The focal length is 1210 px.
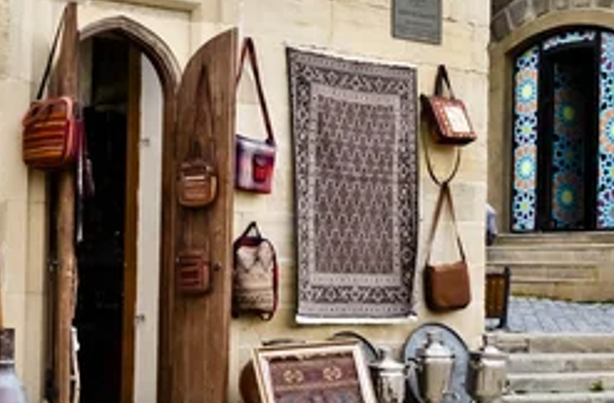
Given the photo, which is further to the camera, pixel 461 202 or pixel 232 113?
pixel 461 202

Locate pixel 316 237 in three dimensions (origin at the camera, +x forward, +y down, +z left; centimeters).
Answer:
(728, 22, -6)

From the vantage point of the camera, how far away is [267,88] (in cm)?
715

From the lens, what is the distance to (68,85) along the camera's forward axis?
242 inches

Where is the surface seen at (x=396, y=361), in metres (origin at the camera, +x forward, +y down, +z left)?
(7.41, 0.98, -0.54)

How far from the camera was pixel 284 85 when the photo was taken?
7219 millimetres

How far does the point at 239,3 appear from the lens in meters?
7.08

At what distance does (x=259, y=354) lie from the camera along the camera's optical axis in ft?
21.7

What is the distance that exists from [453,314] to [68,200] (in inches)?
115

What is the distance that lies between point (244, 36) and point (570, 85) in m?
9.68

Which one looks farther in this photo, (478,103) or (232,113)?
(478,103)

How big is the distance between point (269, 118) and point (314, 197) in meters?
0.56

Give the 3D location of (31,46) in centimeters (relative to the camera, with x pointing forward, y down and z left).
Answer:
(632, -81, 144)

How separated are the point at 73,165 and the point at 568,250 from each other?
372 inches

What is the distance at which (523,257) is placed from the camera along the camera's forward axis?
14910 mm

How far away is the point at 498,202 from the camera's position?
16.2 metres

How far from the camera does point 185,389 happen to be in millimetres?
6884

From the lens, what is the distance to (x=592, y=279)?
46.1 feet

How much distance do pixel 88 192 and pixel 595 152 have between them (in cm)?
1022

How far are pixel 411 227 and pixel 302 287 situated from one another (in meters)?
0.98
